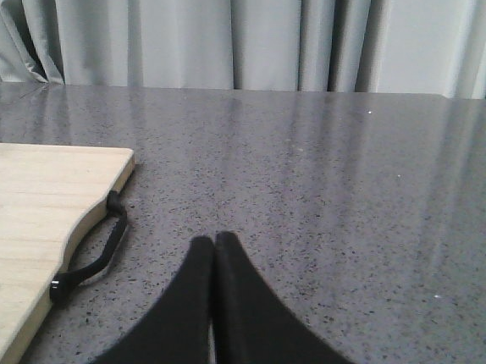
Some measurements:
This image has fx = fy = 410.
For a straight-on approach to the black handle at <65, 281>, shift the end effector 3.3 inches to the left and 3.0 inches down.
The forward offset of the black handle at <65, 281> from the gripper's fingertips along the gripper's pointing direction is 3.7 inches.
